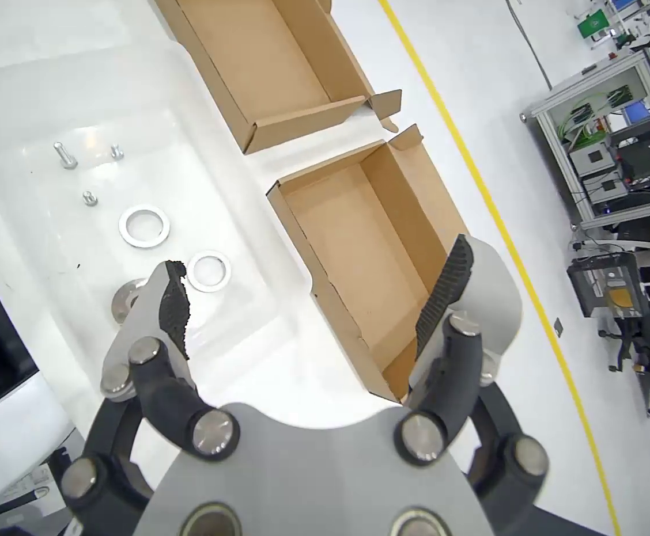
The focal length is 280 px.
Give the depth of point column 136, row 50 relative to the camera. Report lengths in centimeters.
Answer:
It's about 32.6cm away.
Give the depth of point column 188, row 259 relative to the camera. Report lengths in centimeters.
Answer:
It's about 32.7cm away.
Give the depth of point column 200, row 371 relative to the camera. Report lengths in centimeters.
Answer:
It's about 31.8cm away.
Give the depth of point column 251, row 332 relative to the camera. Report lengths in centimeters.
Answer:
It's about 35.2cm away.
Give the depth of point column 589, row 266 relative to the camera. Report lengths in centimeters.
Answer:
It's about 239.8cm away.
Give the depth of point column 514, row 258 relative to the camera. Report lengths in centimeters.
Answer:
It's about 204.8cm away.
